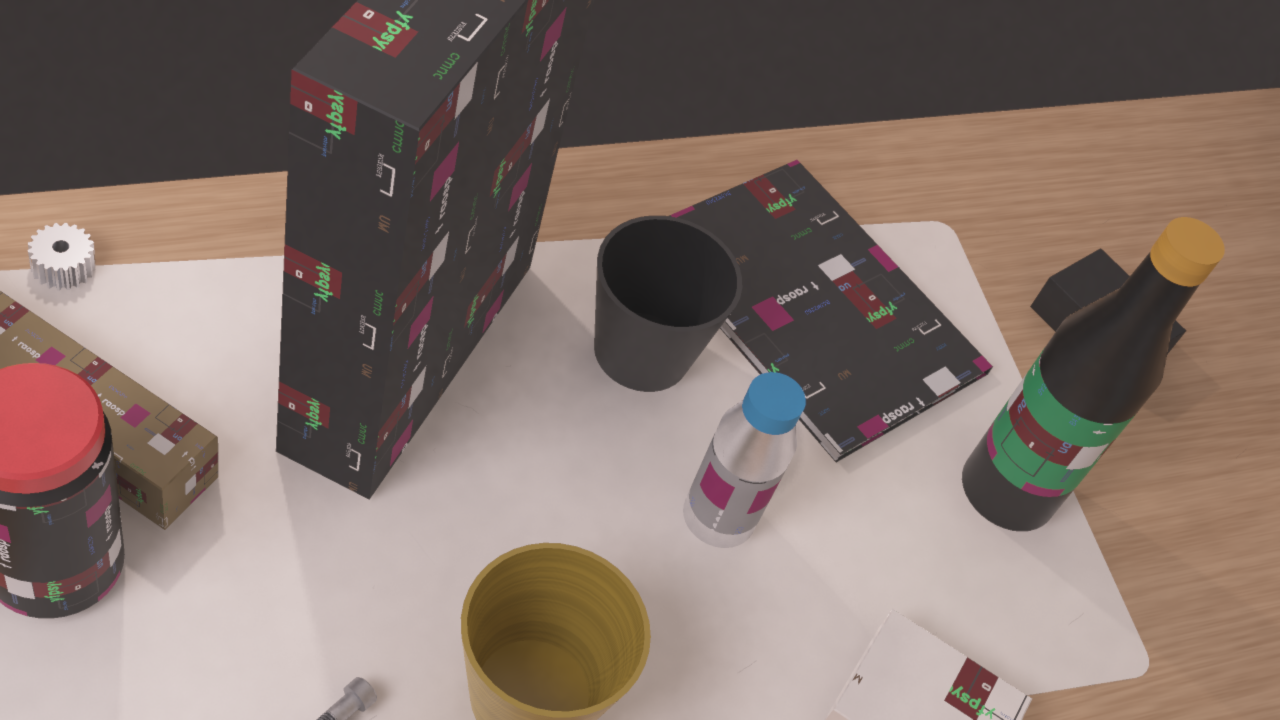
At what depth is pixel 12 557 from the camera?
710mm

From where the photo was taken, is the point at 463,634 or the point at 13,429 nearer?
the point at 13,429

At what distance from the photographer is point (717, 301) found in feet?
2.98

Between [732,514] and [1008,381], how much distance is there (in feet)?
0.81

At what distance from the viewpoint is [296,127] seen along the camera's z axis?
64.6 centimetres

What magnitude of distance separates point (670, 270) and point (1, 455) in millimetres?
404

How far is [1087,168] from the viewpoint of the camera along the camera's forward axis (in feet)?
3.69

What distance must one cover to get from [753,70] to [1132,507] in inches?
54.28

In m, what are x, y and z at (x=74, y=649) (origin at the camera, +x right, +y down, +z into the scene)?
(-0.276, 0.141, 0.757)

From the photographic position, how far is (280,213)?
945 mm

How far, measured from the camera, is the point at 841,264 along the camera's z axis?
39.51 inches

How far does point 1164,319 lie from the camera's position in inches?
30.71

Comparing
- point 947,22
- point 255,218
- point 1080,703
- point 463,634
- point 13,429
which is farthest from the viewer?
point 947,22

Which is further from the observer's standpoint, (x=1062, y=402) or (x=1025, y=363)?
(x=1025, y=363)

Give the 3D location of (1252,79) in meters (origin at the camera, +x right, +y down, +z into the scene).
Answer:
(0.969, -0.444, 2.458)

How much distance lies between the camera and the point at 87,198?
0.92m

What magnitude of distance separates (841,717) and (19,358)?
1.513 feet

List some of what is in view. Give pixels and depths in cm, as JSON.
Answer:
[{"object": "box", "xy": [410, 211], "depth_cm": 65.7}, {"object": "cup", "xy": [662, 291], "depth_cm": 93.9}]
